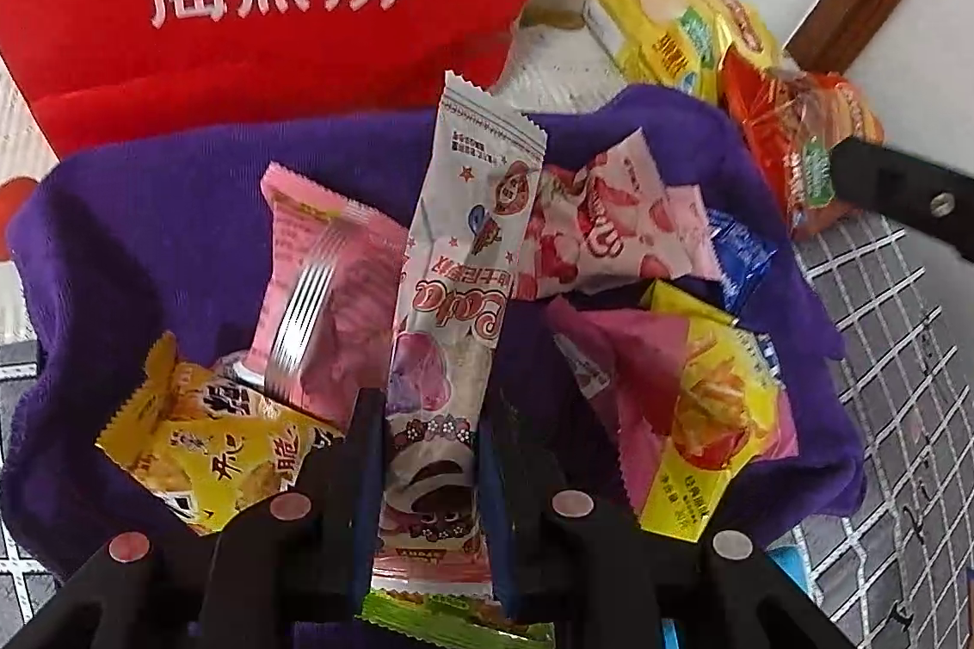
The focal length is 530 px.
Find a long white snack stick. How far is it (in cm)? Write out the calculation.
Pixel: (437, 327)
Edge pixels: (394, 325), (496, 341)
Size in pixels = √((496 - 394)² + (341 - 325)²) = 103 px
Actual size ≈ 2.2 cm
Depth = focal length · actual size / size in pixels = 530 · 2.2 / 103 = 11.3 cm
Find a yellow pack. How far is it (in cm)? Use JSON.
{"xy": [205, 439], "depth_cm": 12.1}
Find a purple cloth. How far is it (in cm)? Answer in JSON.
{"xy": [110, 224], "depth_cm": 18.2}
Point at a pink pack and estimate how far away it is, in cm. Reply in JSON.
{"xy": [325, 301], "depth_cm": 14.6}
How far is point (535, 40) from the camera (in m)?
0.320
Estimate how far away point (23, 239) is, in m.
0.159
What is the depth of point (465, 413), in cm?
10.7
